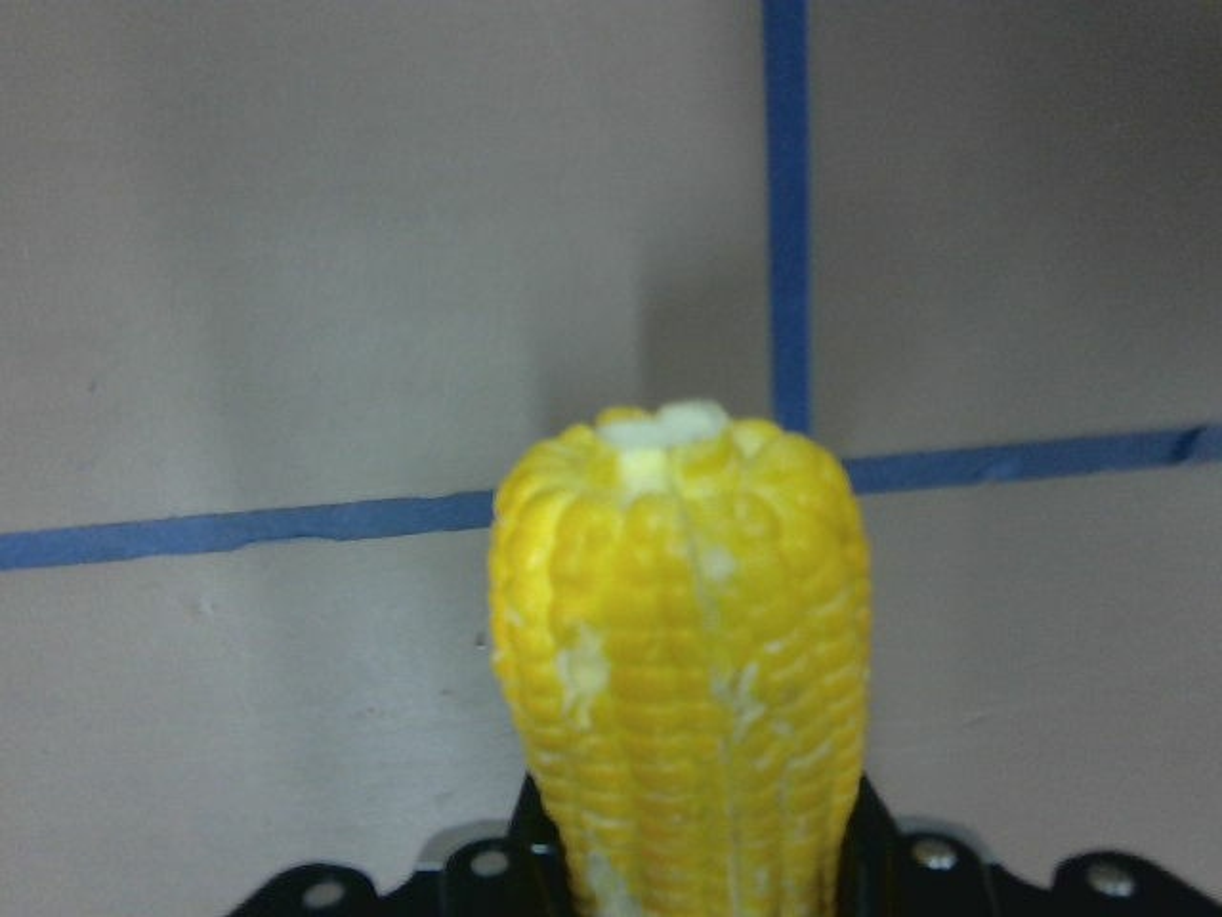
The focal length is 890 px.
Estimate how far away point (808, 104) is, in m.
0.204
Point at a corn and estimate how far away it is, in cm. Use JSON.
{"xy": [680, 558], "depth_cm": 10.8}
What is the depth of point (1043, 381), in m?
0.222
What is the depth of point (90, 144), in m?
0.202
